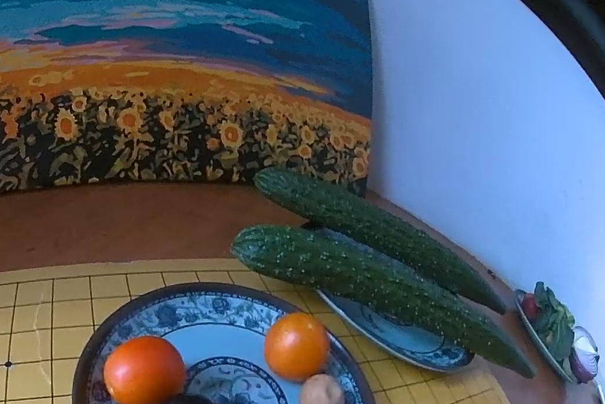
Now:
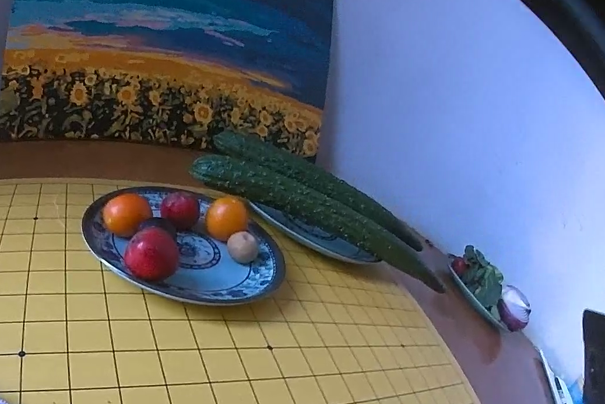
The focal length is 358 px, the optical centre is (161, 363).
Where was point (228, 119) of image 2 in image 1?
[264, 141]
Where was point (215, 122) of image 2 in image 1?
[248, 146]
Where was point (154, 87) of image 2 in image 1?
[165, 106]
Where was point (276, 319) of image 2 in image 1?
out of view
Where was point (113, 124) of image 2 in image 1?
[116, 161]
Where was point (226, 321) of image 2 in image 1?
out of view
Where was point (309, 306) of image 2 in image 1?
out of view
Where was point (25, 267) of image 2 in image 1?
out of view
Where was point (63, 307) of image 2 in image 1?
out of view
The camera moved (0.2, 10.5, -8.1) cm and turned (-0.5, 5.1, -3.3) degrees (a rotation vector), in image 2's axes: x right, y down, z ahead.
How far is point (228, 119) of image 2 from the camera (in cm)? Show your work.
Same point in image 1: (264, 141)
Lens distortion: too large to triangulate
Estimated depth ~ 42.1 cm
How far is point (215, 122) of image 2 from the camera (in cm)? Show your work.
Same point in image 1: (248, 146)
Lens distortion: too large to triangulate
Estimated depth ~ 41.9 cm
